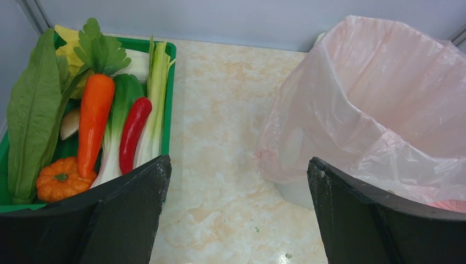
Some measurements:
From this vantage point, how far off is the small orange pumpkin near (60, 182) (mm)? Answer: 344 mm, roughly.
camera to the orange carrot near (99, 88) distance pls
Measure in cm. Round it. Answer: It's 39 cm away.
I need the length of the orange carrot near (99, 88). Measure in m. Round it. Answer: About 0.16 m.
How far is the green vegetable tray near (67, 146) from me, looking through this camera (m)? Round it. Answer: The camera is 0.41 m from the green vegetable tray near (67, 146).
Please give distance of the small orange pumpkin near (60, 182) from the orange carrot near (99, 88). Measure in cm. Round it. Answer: approx 16 cm
